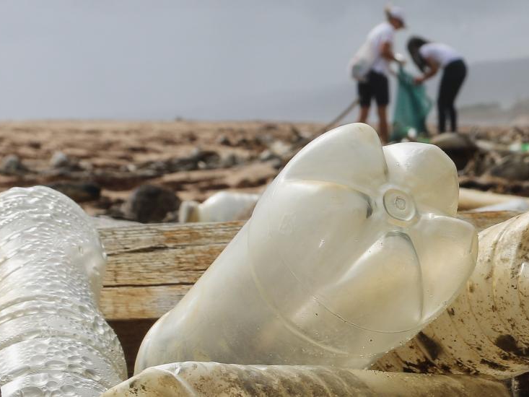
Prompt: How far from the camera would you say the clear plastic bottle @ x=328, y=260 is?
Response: 43.7cm

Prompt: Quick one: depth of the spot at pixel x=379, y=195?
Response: 44.6cm

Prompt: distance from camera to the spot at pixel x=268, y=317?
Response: 45.2cm

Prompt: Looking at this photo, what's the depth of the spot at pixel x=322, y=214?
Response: 43.7cm

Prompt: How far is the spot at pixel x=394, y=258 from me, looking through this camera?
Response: 43.4cm

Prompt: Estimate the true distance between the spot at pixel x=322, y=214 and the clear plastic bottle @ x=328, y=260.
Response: 1.9cm

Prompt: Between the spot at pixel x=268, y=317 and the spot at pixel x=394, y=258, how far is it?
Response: 6.2cm

